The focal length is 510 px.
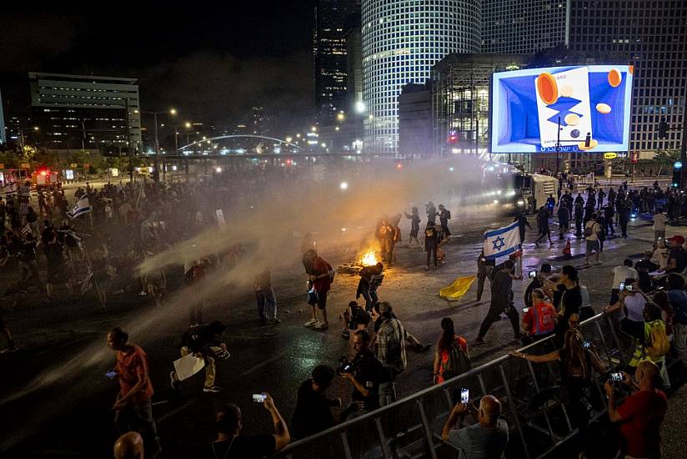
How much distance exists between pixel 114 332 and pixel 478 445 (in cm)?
407

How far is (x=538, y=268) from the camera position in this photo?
50.3ft

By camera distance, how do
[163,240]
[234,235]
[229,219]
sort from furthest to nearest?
[229,219] > [234,235] > [163,240]

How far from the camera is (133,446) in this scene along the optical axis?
339 cm

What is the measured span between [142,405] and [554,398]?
472cm

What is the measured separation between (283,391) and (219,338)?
259 centimetres

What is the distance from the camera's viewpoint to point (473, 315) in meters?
10.8

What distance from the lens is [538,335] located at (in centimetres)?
695

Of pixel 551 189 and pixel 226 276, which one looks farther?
pixel 551 189

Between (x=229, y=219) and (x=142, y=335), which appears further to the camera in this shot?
(x=229, y=219)

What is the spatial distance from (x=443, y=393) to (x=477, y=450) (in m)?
1.26

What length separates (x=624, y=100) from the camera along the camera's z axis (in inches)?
1612

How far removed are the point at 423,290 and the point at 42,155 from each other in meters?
61.9

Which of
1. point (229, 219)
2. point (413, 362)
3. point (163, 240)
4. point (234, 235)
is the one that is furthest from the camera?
point (229, 219)

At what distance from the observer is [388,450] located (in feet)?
14.5

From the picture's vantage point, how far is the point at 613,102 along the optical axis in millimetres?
40844

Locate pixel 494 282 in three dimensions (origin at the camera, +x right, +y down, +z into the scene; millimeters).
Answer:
(2628, 920, 8812)

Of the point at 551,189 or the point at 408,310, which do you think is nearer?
the point at 408,310

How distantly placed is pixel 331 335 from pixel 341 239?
1144 cm

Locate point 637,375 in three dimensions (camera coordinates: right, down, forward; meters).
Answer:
(2.47, 1.22, 4.27)

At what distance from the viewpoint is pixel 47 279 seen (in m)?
12.7

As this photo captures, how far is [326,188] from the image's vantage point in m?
48.2

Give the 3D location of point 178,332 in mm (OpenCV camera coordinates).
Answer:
(-3230, 2020, 9953)
